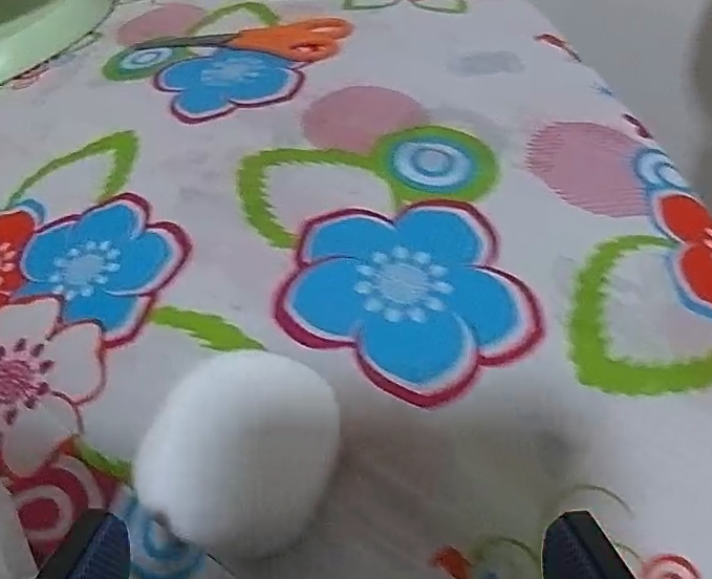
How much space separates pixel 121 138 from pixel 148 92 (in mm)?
42

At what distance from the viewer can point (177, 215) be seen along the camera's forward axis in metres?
0.233

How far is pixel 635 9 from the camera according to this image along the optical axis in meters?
0.558

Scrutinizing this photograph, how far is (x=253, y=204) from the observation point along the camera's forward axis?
9.20 inches

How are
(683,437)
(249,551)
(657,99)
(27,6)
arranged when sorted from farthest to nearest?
1. (657,99)
2. (27,6)
3. (683,437)
4. (249,551)

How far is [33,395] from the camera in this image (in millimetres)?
179

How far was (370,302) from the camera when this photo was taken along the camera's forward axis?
0.645 feet

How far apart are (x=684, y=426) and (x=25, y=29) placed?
0.418 meters

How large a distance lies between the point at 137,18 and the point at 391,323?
1.019 feet

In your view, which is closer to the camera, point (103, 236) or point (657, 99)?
point (103, 236)

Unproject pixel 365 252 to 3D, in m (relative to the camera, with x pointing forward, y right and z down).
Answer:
(0.212, 0.003, -0.012)

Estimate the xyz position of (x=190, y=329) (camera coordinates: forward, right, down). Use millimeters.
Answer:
(194, -51, 12)

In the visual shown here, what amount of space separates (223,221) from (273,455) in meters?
0.109

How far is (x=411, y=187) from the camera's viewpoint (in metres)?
0.234

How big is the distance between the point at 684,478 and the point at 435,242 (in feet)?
0.357

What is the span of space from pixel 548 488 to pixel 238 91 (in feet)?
0.750

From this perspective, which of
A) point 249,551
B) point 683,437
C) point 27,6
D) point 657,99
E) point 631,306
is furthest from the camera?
point 657,99

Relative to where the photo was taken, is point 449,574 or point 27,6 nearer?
point 449,574

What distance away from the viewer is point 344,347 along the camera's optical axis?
185 millimetres

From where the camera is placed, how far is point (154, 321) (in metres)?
0.197

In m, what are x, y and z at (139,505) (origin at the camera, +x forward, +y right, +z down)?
(0.153, -0.056, 0.055)

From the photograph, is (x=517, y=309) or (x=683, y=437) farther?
(x=517, y=309)

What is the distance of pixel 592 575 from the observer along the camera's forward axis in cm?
8.9
